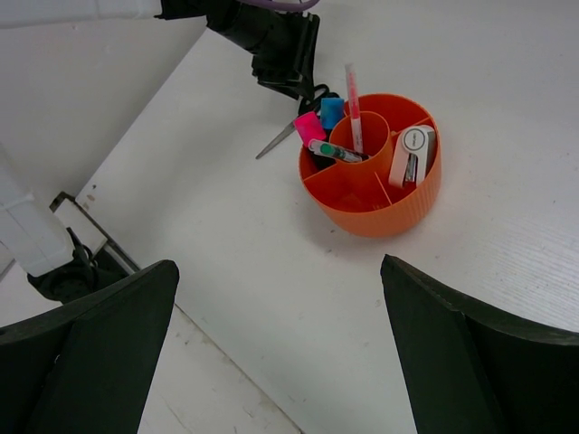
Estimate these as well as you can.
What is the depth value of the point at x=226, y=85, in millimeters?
Approximately 667 millimeters.

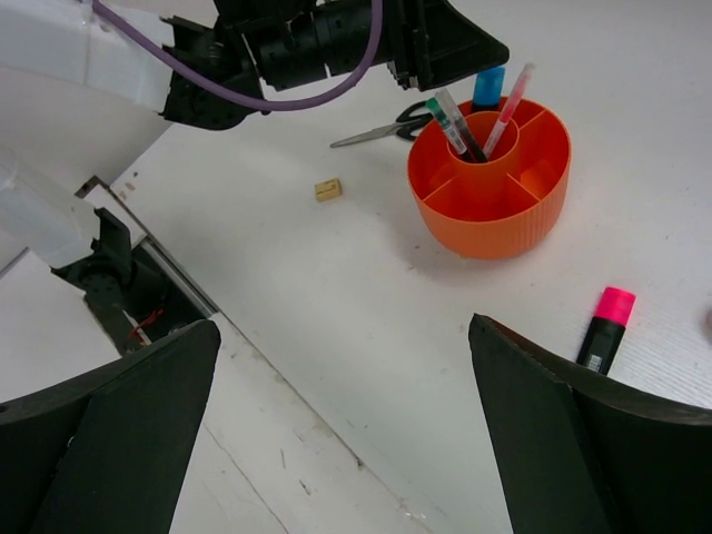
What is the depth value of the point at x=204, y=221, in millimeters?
Approximately 628 millimeters.

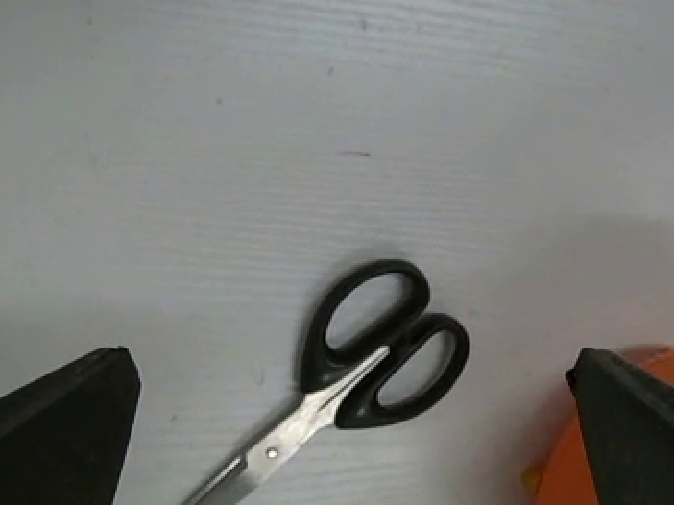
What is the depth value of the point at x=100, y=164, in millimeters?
Approximately 242 millimeters.

